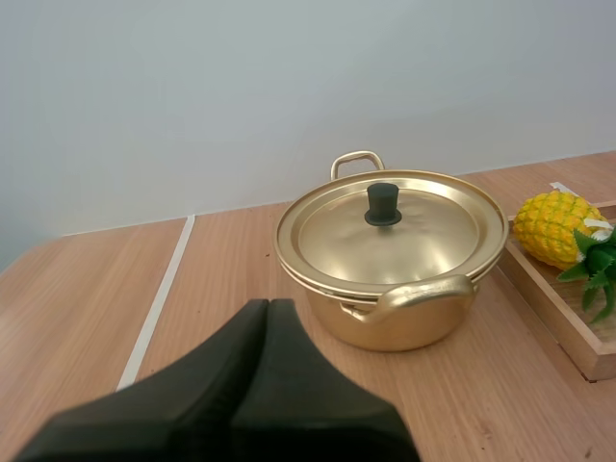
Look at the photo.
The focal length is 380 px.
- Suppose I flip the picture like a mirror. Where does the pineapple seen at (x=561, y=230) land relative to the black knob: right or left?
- left
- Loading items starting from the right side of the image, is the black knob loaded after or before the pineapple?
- after
